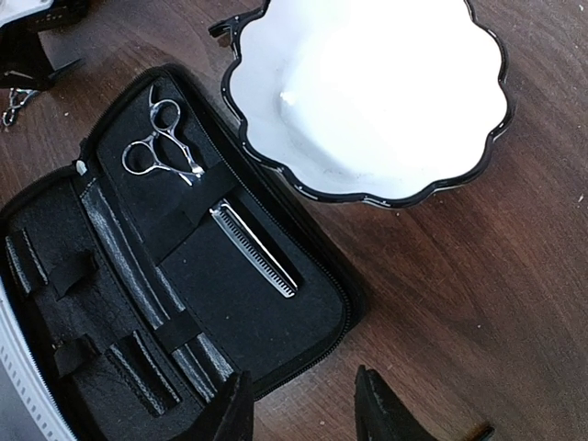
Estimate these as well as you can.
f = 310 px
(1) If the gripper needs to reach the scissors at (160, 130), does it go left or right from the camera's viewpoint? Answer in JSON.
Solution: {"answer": "left"}
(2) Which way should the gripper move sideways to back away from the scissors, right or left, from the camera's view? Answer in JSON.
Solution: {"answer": "right"}
